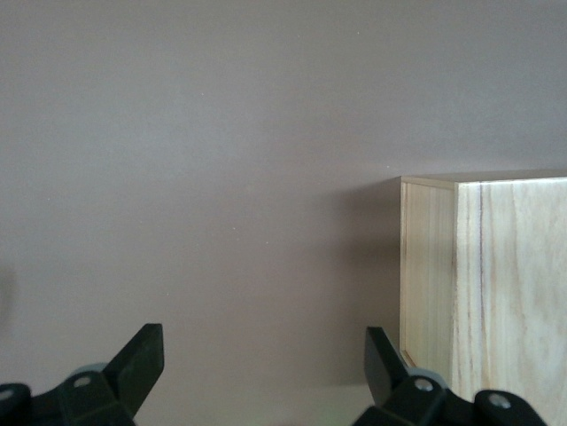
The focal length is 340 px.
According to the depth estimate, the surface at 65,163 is 0.62 m from the camera.
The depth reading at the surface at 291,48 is 0.59 m.
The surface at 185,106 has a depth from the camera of 0.60 m.
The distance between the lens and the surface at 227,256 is 0.64 m.
